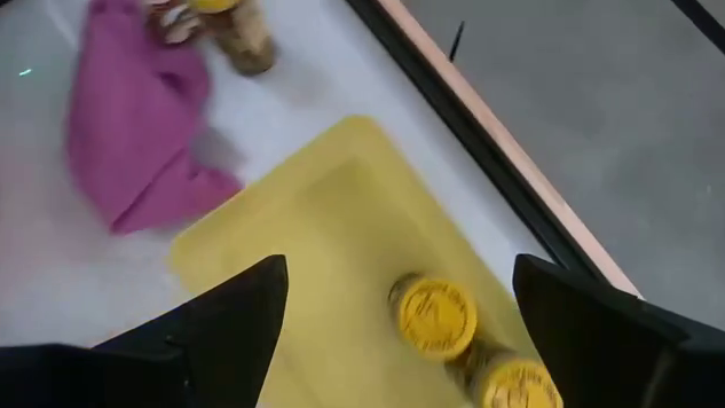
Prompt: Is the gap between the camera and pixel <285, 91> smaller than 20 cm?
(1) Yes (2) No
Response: 2

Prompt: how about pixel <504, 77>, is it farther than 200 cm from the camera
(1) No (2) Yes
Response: 1

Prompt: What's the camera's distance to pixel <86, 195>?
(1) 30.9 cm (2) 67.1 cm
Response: 1

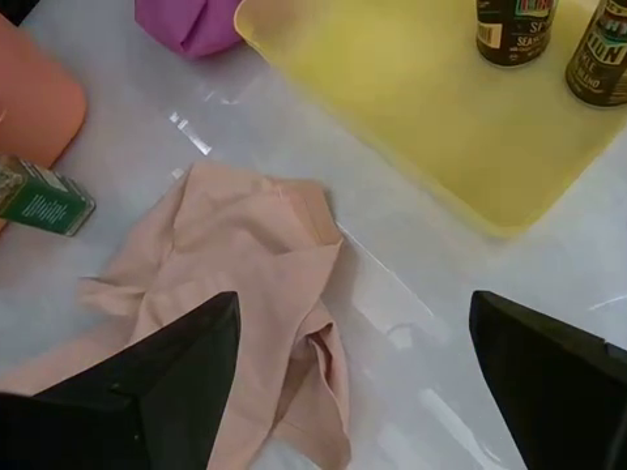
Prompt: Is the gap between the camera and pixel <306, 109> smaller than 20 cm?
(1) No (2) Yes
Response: 1

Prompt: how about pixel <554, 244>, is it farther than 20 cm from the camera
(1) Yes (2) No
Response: 1

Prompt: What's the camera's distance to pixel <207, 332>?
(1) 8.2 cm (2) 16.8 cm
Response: 1

